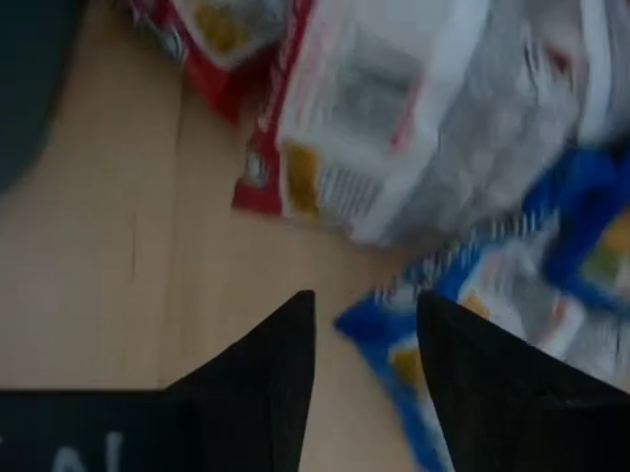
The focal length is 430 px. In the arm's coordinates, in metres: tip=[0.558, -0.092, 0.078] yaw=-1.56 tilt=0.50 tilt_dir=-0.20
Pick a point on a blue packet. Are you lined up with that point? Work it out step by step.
Blue packet: at (400, 325)
Spot straight below the gripper: (366, 313)
Offset right in the picture: about 0.010 m
Offset up in the picture: about -0.004 m
Picture right, in the arm's axes = (cos(yaw), sin(yaw)) = (cos(-1.56), sin(-1.56)) = (0.011, -1.000)
Picture up, in the arm's axes = (-sin(yaw), cos(yaw)) = (1.000, 0.011)
Move = offset right * picture right + offset up * picture up = 0.010 * (0.011, -1.000) + (-0.004) * (1.000, 0.011) = (-0.004, -0.010) m
Goal = tip + move = (0.558, -0.092) + (-0.004, -0.010) = (0.554, -0.102) m
Distance to move = sqrt((-0.004)^2 + (-0.010)^2) = 0.011 m
Lined up (within 0.02 m)? 0.011 < 0.02, so yes
